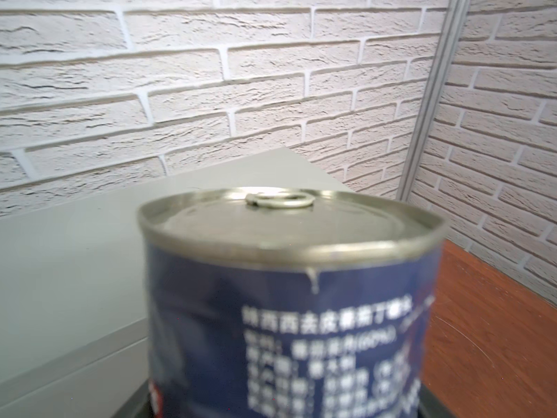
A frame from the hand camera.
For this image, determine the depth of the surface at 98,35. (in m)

roughly 0.326 m

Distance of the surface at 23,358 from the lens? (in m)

roughly 0.146 m

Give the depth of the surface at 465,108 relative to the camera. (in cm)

roughly 62.7 cm

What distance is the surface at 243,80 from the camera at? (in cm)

roughly 44.0 cm

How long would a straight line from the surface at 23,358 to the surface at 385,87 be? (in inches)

roughly 29.3 in

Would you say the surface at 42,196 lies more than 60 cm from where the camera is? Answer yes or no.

no

